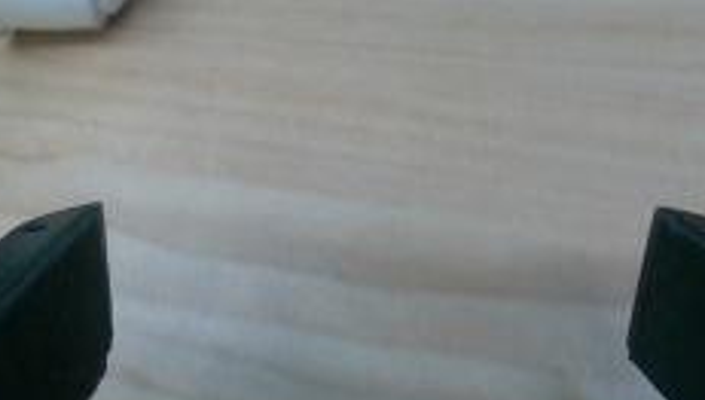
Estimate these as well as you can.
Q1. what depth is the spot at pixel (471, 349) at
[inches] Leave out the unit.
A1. 4.7

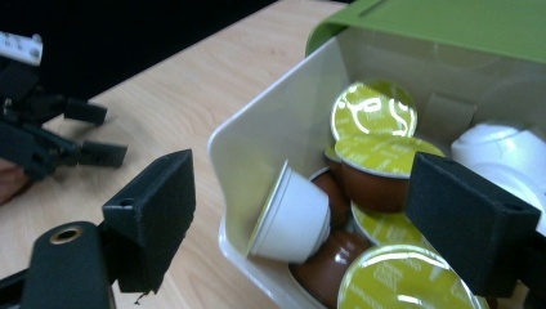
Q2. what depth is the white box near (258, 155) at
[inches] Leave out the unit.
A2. 6.0

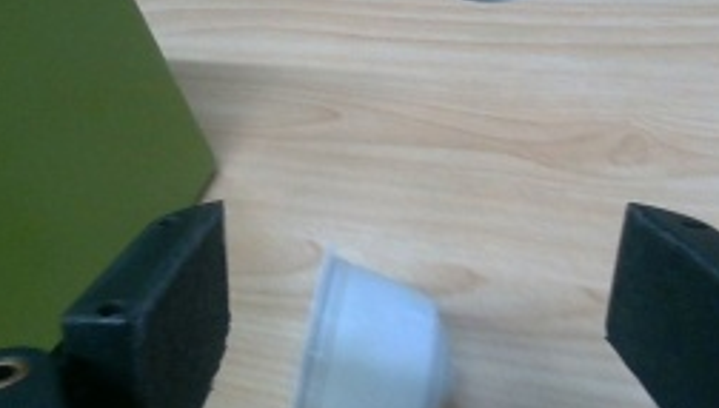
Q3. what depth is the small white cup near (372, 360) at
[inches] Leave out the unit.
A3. 5.0

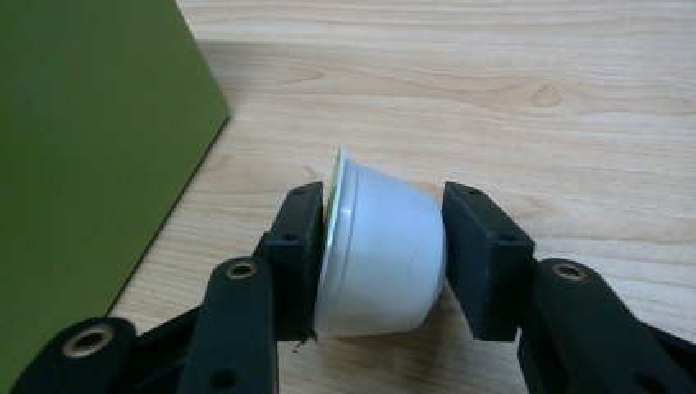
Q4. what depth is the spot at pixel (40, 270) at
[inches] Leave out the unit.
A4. 3.8

